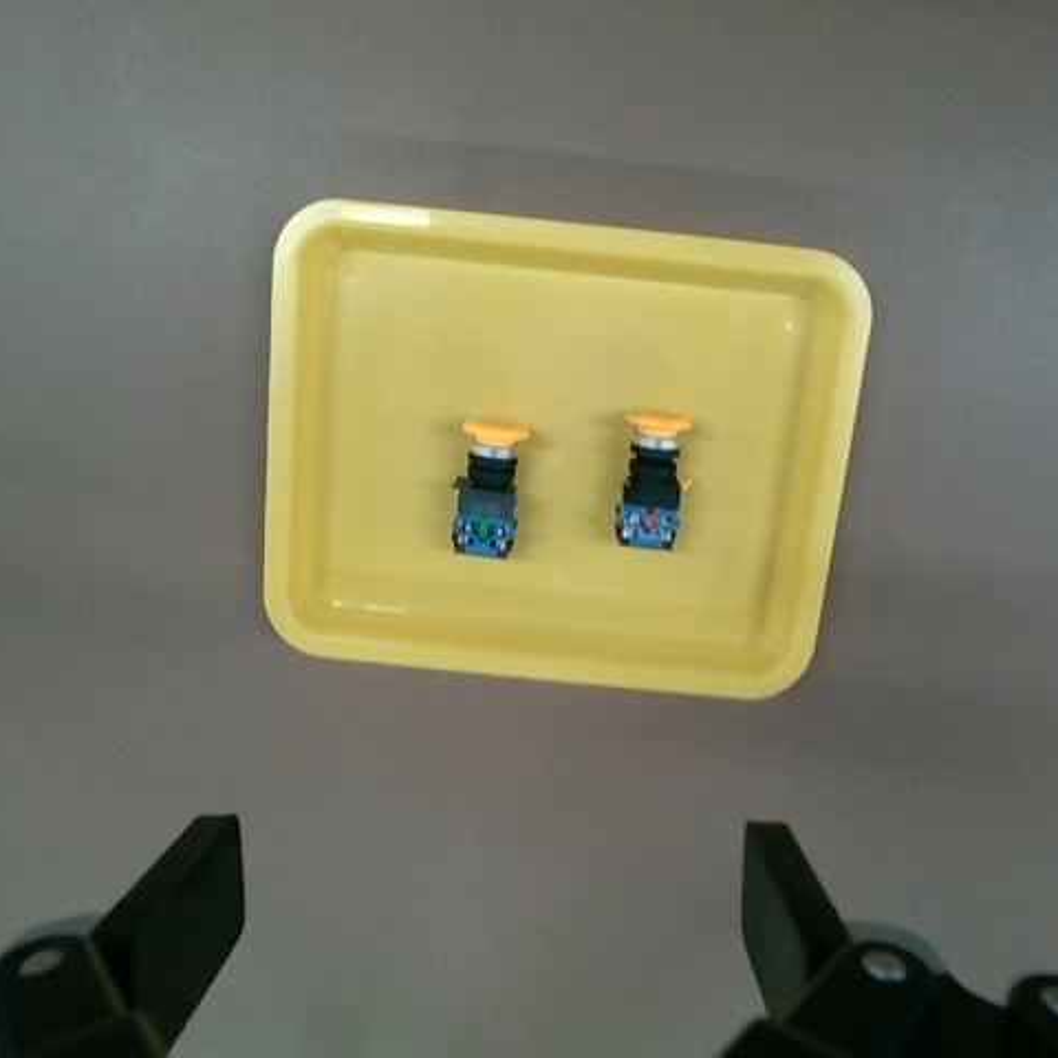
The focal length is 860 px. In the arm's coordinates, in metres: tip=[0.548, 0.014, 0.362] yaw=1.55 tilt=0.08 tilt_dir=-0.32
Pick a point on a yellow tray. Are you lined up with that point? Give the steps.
Yellow tray: at (424, 320)
Where the gripper would land: (548, 517)
Error right in the image ≈ -0.071 m
Error up in the image ≈ 0.119 m
Image right, in the arm's axes = (cos(yaw), sin(yaw)) = (cos(1.55), sin(1.55)) = (0.021, 1.000)
Image up, in the arm's axes = (-sin(yaw), cos(yaw)) = (-1.000, 0.021)
Move = error right × image right + error up × image up = -0.071 × (0.021, 1.000) + 0.119 × (-1.000, 0.021) = (-0.120, -0.069) m
New position = tip + move = (0.548, 0.014) + (-0.120, -0.069) = (0.428, -0.055) m
Length of the move = √((-0.120)² + (-0.069)²) = 0.138 m
Lined up (within 0.02 m)? 0.138 ≥ 0.02, so no
